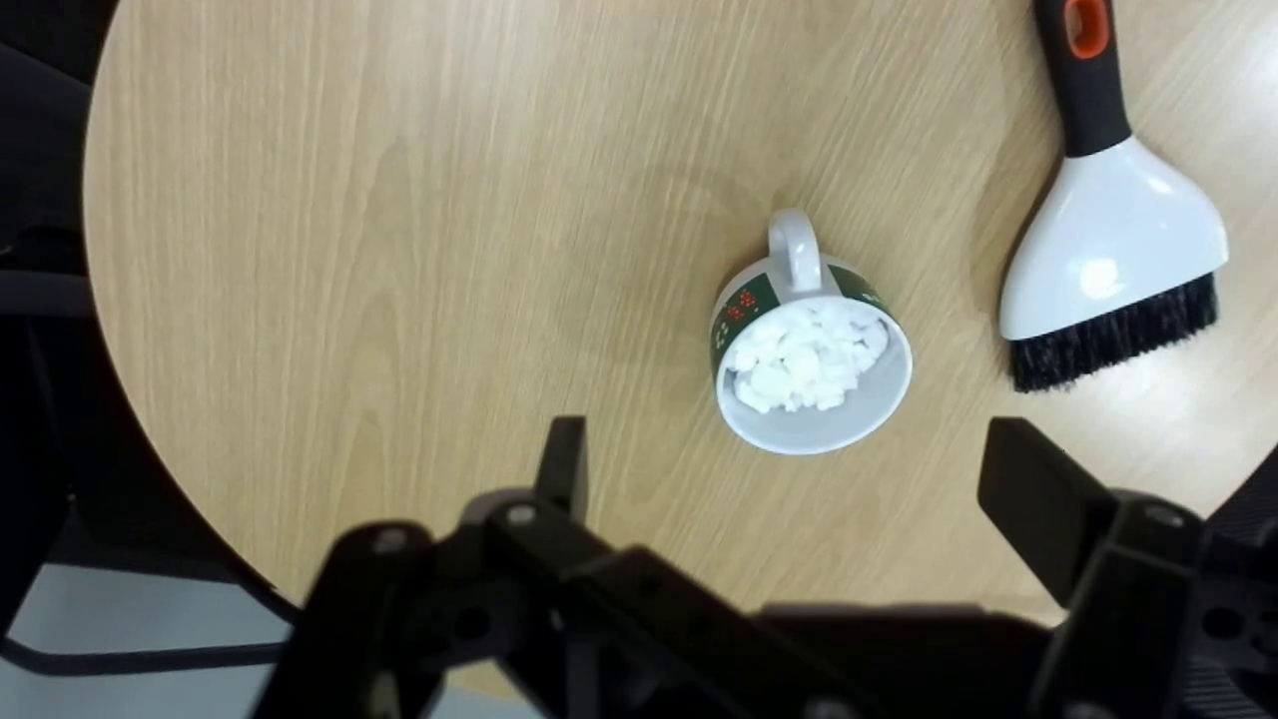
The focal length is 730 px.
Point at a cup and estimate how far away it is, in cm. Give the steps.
Position in the image: (796, 276)
Endpoints: (722, 416), (867, 282)
Span in pixels = sqrt((867 - 722)^2 + (416 - 282)^2) = 197 px
True span: about 12.1 cm
Distance from the camera = focal length * true span / span in pixels = 730 * 12.1 / 197 = 44.8 cm
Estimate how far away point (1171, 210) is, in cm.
45.5
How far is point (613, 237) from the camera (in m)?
0.482
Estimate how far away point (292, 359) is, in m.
0.528
